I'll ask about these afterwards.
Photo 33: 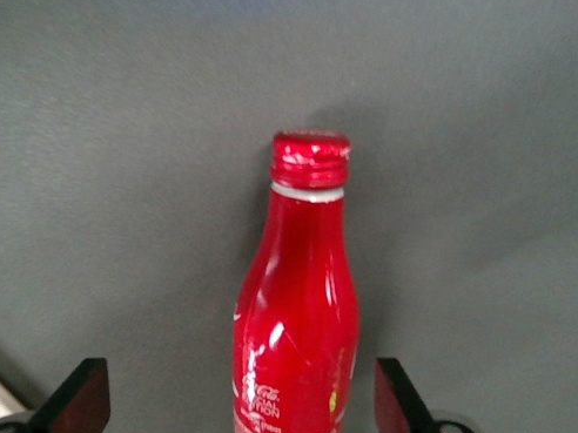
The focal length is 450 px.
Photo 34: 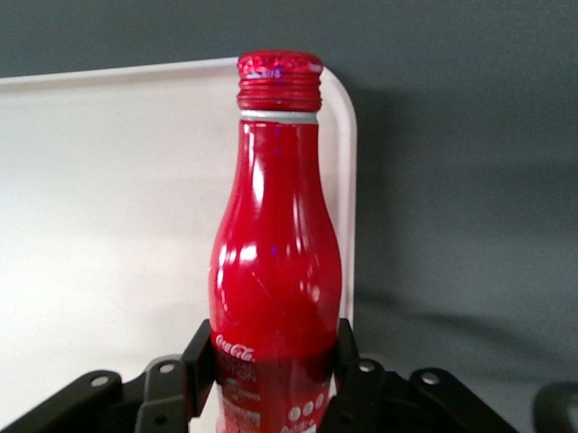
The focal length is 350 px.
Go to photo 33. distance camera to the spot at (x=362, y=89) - 6.9 inches.
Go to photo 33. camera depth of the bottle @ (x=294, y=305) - 6.2 inches.
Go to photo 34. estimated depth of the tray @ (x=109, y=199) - 7.9 inches.
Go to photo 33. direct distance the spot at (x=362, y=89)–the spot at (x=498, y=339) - 5.3 inches.
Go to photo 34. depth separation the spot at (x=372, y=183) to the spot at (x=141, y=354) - 1.7 inches.
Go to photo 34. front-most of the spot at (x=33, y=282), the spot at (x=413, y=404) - The spot at (x=413, y=404).
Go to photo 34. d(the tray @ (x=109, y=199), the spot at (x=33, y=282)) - 3.3 inches.
